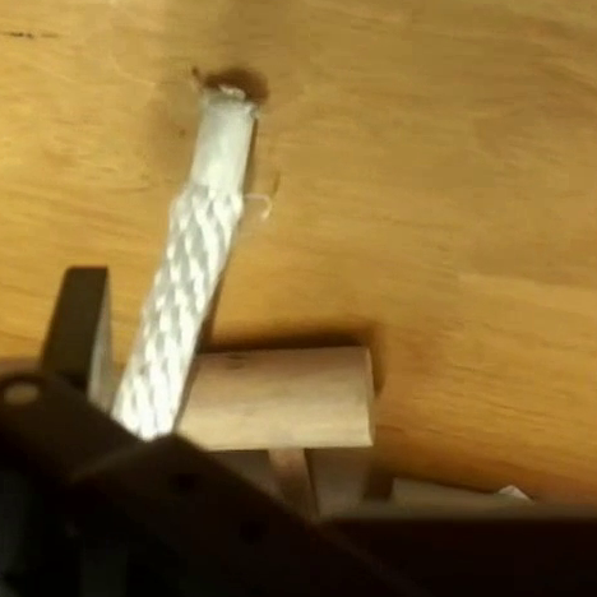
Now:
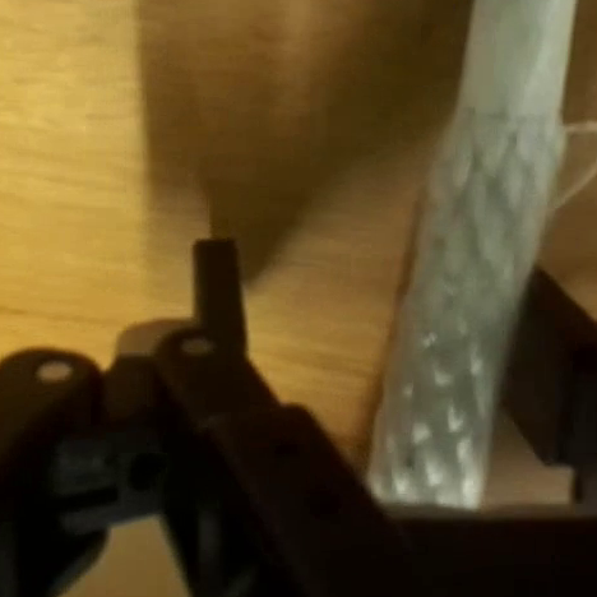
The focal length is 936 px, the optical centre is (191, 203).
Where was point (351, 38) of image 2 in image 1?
[138, 129]
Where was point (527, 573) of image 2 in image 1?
on the gripper
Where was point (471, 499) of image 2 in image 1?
[184, 399]
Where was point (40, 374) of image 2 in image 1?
on the gripper
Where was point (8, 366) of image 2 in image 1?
on the gripper
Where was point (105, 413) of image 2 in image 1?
on the gripper
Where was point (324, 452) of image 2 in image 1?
on the gripper
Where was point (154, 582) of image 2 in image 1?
hidden
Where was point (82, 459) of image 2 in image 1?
on the gripper
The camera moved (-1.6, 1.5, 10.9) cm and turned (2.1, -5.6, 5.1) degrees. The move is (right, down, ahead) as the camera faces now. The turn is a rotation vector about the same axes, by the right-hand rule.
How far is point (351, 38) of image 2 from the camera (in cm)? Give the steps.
Same point in image 1: (138, 129)
Lens distortion: small
With the camera's turn undone = (138, 129) rotated by (-2.1, 5.6, -5.1) degrees = (225, 164)
Shift in x = 225 - 351 = -126 px
Pixels from centre = 225 - 191 = 34 px
Depth = (focal length × move right - pixels from centre × move ahead) / shift = (936 × (-1.6) - 34 × 10.9) / (-126) = (-1497.6 - 370.6) / (-126) = -1868.2 / (-126) = 14.8 cm
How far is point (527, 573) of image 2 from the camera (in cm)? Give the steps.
Same point in image 1: it moves with the camera, so can't triangulate
Depth ≈ 8.8 cm
